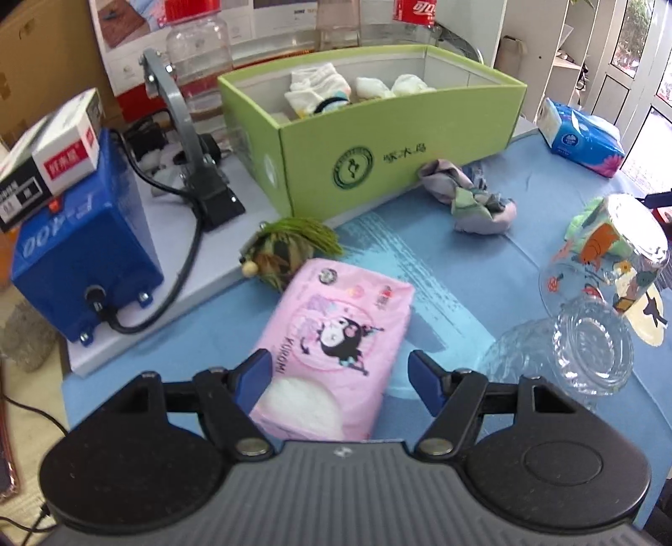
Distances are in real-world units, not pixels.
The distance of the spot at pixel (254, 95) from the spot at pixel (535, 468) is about 13 inches.
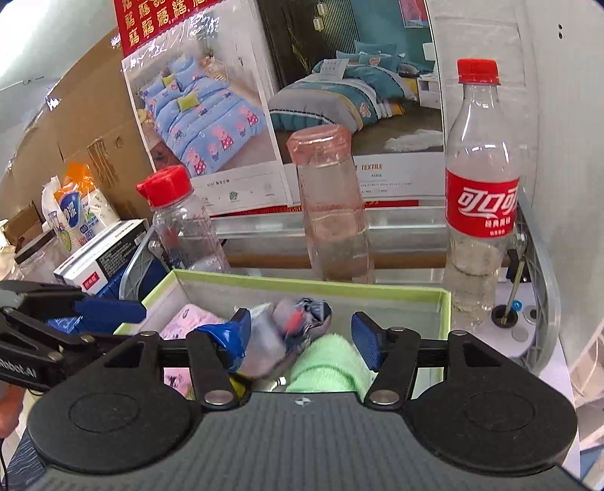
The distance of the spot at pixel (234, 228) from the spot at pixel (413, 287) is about 9 inches.
